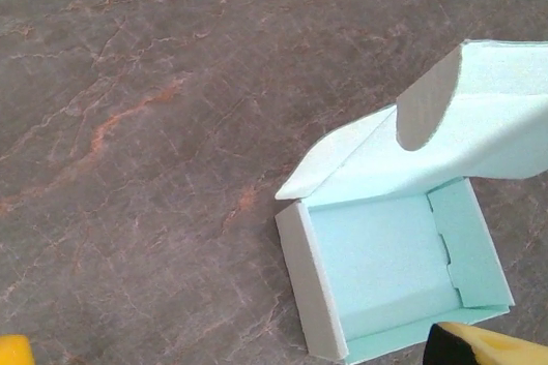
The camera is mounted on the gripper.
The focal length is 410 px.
[INFO] lateral gap from the jaws to the lid at [491, 116]: 127 millimetres to the right
[INFO] Tool tip up/down in camera frame to the lid at [491, 116]: up
[INFO] the lid at [491, 116] ahead of fingertips along the tool axis: 124 millimetres
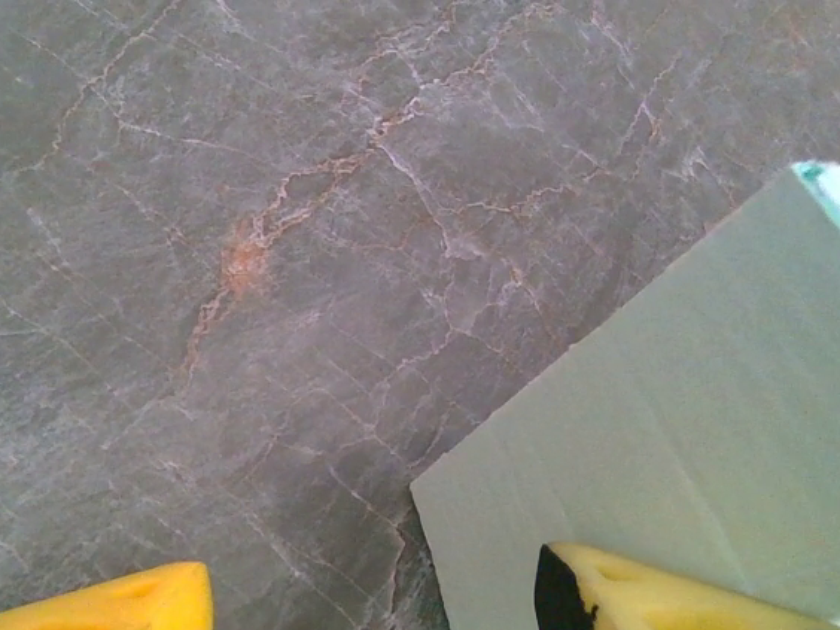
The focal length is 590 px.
[INFO] lateral gap from the jaws to the paper box at [670, 419]: 41 millimetres to the right
[INFO] Tool tip up/down in camera frame to the paper box at [670, 419]: up
